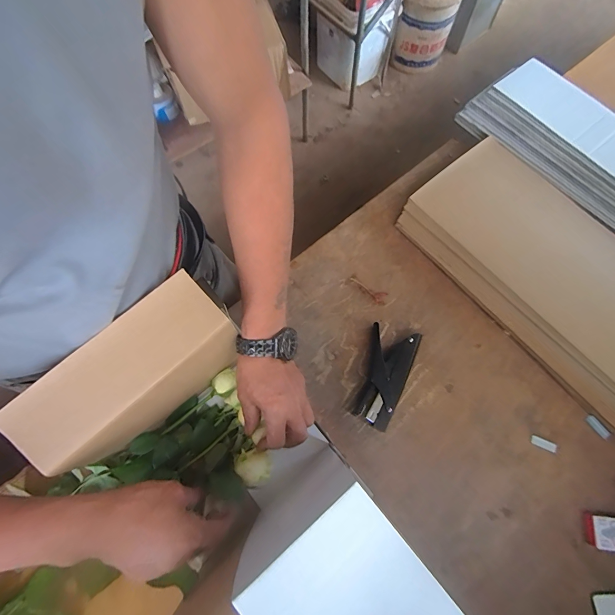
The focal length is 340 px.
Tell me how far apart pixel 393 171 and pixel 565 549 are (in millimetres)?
1378

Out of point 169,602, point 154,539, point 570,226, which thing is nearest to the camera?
point 154,539

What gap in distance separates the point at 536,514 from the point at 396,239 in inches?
17.62

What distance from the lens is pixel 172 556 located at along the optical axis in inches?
12.49

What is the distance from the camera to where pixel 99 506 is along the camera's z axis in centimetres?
31.2

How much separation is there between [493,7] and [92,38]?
7.016ft

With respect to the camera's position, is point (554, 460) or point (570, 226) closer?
point (554, 460)

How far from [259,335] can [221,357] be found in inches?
2.60

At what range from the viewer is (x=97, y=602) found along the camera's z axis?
40.5 cm

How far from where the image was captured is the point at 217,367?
1.412 feet

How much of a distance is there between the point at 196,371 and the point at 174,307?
0.270ft

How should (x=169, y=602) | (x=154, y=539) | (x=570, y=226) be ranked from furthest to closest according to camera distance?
(x=570, y=226), (x=169, y=602), (x=154, y=539)

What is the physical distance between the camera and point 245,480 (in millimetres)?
410

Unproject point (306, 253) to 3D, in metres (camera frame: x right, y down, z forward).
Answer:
(-0.001, -0.093, 0.576)

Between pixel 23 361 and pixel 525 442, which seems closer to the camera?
pixel 23 361

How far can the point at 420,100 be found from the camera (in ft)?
5.053

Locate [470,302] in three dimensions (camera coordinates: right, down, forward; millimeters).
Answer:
(263, -8, 543)

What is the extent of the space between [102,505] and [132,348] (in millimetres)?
146

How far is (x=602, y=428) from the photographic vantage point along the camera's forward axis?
48.7 cm

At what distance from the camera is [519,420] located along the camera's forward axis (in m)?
0.496

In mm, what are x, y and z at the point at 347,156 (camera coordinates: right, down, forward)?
(182, -692, 1541)

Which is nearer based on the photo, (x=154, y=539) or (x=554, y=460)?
(x=154, y=539)

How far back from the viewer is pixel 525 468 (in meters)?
0.475
